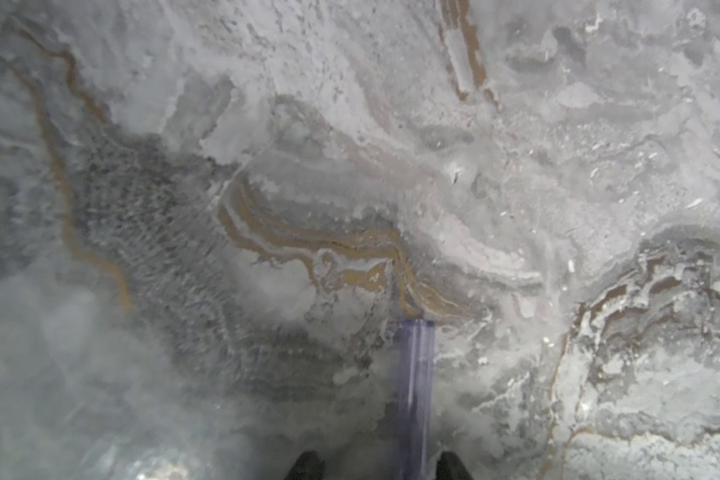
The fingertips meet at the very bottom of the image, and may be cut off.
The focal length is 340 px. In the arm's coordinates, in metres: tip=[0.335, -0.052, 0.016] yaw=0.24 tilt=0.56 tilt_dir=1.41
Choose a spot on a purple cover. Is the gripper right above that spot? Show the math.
Purple cover: pixel (416, 333)
Spot straight below the gripper: (377, 469)
Error right in the picture ≈ 0.012 m
Error up in the picture ≈ 0.036 m
Picture right, in the arm's axes = (cos(yaw), sin(yaw)) = (cos(0.24), sin(0.24)) = (0.971, 0.238)
Picture up, in the arm's axes = (-sin(yaw), cos(yaw)) = (-0.238, 0.971)
Move = error right * picture right + error up * picture up = 0.012 * (0.971, 0.238) + 0.036 * (-0.238, 0.971) = (0.003, 0.038) m
Target = tip + move = (0.335, -0.052) + (0.003, 0.038) = (0.338, -0.014) m
Distance to move = sqrt(0.003^2 + 0.038^2) = 0.038 m
Lined up (within 0.02 m)? 0.038 >= 0.02, so no
